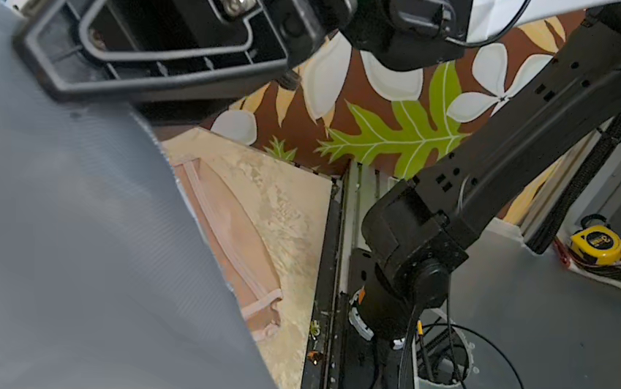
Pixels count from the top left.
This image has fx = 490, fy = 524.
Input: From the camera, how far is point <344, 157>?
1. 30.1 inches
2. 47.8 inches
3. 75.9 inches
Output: 1
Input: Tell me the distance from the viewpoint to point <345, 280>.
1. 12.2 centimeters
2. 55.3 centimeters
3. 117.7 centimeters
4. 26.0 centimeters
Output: 2
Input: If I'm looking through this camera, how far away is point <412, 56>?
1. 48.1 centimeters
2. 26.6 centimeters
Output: 2
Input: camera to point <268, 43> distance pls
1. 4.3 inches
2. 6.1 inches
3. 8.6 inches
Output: 2
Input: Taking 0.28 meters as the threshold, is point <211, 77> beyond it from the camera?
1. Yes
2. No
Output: 2
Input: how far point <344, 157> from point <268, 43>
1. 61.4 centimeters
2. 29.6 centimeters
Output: 1
